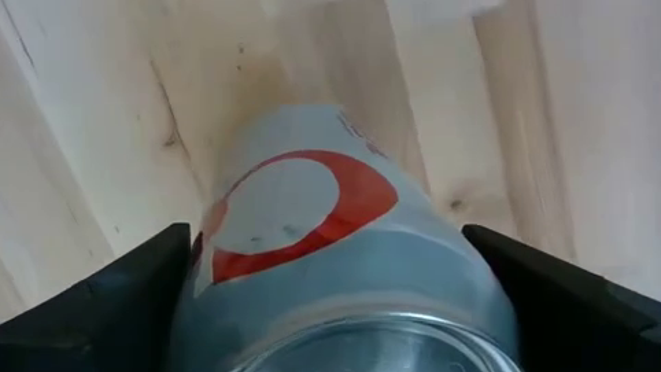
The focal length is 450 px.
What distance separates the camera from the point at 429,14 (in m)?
0.166

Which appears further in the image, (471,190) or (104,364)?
(471,190)

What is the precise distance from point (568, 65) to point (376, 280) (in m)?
0.155

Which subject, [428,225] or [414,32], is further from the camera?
[414,32]

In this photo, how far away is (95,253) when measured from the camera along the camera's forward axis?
17.8 cm

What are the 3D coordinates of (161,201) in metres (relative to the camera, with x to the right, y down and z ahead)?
(-0.068, 0.006, 0.175)

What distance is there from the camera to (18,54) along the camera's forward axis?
149 mm

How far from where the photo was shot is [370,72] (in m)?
0.170

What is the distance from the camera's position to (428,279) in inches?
2.80

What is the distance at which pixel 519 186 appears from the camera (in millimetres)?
196

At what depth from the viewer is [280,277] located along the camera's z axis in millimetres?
69

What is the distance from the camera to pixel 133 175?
169 mm

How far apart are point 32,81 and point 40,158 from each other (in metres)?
0.029

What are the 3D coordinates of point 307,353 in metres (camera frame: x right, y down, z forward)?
(-0.003, 0.025, 0.067)

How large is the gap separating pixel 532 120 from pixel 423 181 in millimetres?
51

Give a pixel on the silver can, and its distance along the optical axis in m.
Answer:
[336, 273], 0.068 m

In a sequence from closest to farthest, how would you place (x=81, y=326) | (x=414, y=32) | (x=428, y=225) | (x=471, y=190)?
(x=81, y=326)
(x=428, y=225)
(x=414, y=32)
(x=471, y=190)

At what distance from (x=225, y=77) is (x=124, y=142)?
46mm
